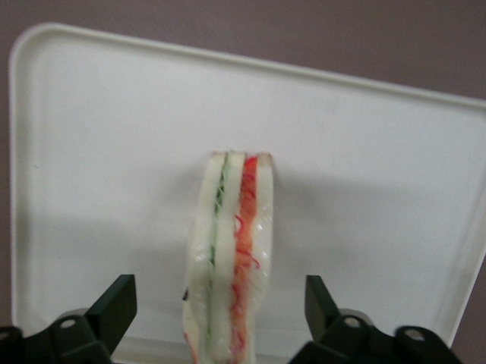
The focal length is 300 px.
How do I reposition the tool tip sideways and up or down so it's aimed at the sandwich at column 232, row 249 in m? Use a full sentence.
The lateral and vertical move bringing the gripper in line with the sandwich at column 232, row 249 is 0.005 m to the right and 0.014 m up.
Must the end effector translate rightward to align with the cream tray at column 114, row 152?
No
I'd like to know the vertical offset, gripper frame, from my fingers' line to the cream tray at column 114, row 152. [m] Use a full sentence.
In the wrist view, the vertical jog that puts the tool tip in line with the cream tray at column 114, row 152 is 0.067 m up.
